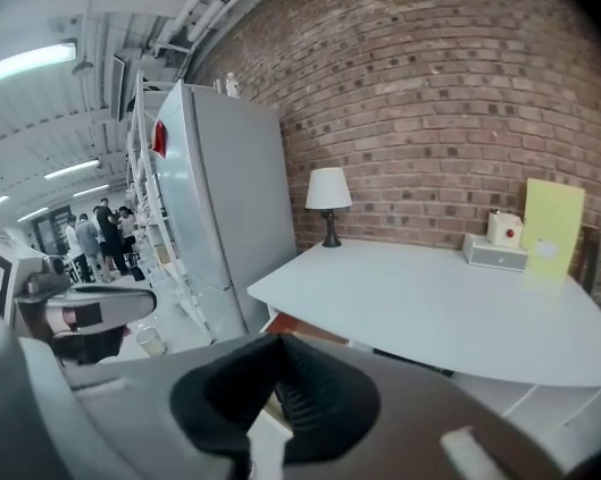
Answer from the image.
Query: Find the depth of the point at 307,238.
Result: 107.9 cm
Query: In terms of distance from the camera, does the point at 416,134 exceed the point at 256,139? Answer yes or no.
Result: No
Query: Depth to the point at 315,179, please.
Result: 73.7 cm
